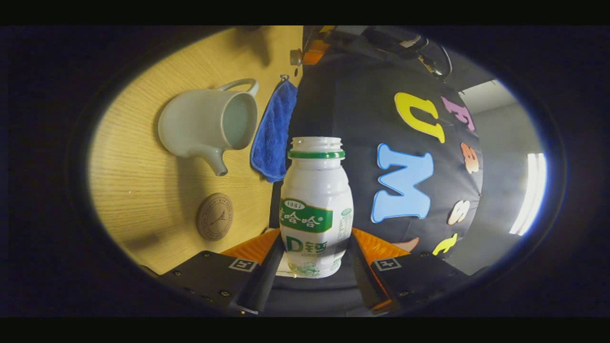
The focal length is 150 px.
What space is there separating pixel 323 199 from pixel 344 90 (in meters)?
0.612

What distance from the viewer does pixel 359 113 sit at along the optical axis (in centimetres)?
47.7

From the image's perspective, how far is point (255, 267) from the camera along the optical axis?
0.219 ft

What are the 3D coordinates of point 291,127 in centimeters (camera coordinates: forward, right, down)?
(48.8, -4.9, -22.7)

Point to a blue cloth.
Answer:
(274,131)

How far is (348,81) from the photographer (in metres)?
0.457

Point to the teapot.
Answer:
[209, 125]

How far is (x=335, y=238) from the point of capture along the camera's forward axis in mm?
104

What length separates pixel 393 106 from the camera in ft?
1.460

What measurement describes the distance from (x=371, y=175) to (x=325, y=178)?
1.501ft

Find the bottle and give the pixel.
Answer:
(316,209)

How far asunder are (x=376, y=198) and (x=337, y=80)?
1.999 ft

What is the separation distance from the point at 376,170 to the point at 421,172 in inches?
9.59

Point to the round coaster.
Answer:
(215,216)

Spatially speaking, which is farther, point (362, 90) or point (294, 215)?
point (362, 90)

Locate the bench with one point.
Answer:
[138, 190]

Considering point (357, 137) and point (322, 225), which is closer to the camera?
point (322, 225)

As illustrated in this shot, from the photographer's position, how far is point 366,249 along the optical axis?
0.308 feet

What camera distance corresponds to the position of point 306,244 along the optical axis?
103 mm

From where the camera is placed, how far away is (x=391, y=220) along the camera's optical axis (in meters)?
0.495

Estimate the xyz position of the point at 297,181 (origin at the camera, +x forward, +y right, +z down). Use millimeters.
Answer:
(96, -5, -1)
